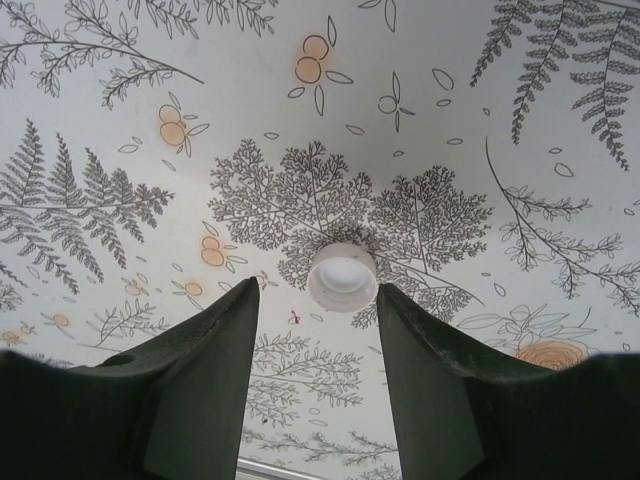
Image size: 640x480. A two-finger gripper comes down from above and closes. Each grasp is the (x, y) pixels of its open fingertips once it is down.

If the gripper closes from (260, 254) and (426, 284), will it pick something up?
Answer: Yes

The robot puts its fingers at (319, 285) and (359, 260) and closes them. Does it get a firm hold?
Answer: No

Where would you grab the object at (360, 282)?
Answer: [[284, 270], [397, 284]]

